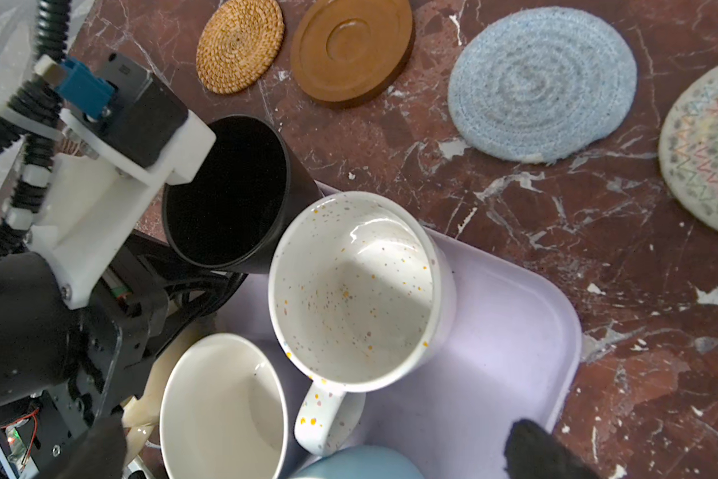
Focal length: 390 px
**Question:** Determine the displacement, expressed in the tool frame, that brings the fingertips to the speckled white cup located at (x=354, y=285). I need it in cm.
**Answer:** 3.6 to the right, 8.2 down and 16.7 forward

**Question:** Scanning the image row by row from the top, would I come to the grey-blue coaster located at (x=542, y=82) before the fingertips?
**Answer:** Yes

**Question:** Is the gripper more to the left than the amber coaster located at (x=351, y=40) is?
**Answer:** Yes

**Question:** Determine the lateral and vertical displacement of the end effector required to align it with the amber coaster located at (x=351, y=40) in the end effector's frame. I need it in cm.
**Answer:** 4.1 to the right and 6.2 up

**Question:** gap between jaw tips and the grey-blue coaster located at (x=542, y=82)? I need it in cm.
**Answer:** 26.1

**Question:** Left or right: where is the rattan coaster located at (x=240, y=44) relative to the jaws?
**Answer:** left

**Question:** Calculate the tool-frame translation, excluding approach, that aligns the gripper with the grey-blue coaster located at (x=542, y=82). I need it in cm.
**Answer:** 15.8 to the right and 4.5 up

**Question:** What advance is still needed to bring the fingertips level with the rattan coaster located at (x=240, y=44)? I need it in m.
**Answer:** 0.360

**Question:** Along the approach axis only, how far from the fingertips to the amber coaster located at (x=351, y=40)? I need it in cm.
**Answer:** 29.8

